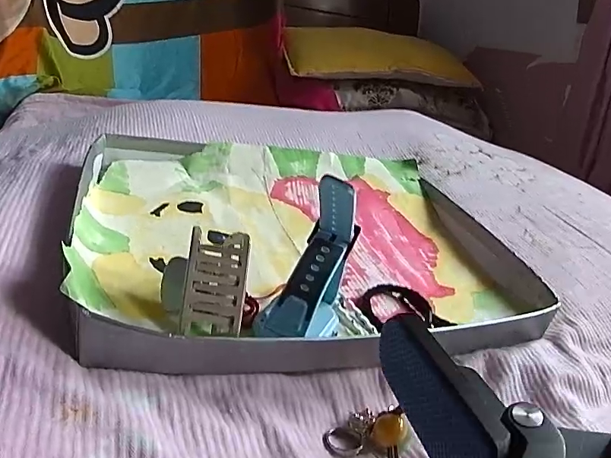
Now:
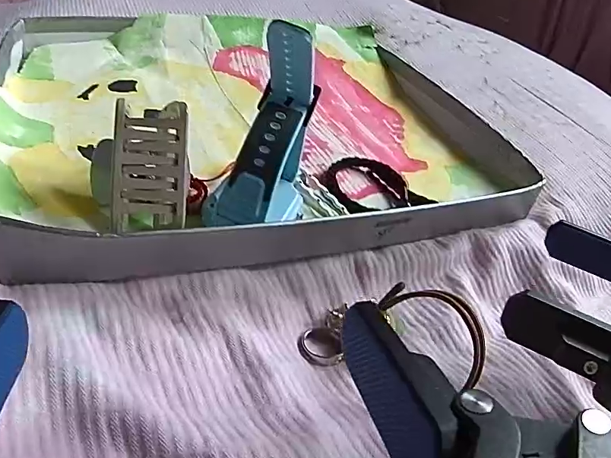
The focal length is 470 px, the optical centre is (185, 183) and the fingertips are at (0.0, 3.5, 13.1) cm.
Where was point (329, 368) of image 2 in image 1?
out of view
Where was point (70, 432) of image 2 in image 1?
out of view
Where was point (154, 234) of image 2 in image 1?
[211, 339]
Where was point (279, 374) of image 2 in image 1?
out of view
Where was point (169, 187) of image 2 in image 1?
[228, 303]
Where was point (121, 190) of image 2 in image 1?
[189, 302]
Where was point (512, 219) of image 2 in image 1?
[527, 339]
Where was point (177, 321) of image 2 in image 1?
[224, 411]
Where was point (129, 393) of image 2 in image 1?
out of view
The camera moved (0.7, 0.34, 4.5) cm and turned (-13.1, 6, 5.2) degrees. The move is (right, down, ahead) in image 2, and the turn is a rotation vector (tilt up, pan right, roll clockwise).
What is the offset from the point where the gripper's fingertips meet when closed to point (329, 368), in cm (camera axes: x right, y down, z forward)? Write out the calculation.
Same point in image 1: out of view, so can't triangulate
Estimated depth ≈ 18.0 cm
Right of the camera ≈ 6.1 cm
Down from the camera ≈ 7.8 cm
From the fingertips = (right, down, depth) - fingertips = (6.1, 7.8, 18.0) - (0.0, 3.5, 13.1) = (6.1, 4.3, 4.9) cm
If I closed now, would that point be between the fingertips? no
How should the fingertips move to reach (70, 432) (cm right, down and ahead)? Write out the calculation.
Same point in image 1: out of view, so can't triangulate
Estimated depth ≈ 12.7 cm
Right of the camera ≈ -3.6 cm
Down from the camera ≈ 7.7 cm
From the fingertips = (right, down, depth) - fingertips = (-3.6, 7.7, 12.7) - (0.0, 3.5, 13.1) = (-3.6, 4.2, -0.4) cm
If I closed now, would that point be between the fingertips? no
